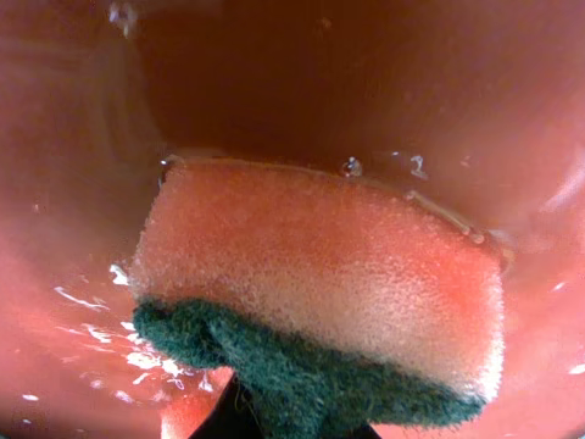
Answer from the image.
the spot at (467, 359) depth estimate (cm) ... 6
measured depth of the spot at (34, 377) (cm) ... 10
the spot at (344, 254) distance from viewpoint (cm) ... 6
the spot at (412, 78) depth from viewpoint (cm) ... 5
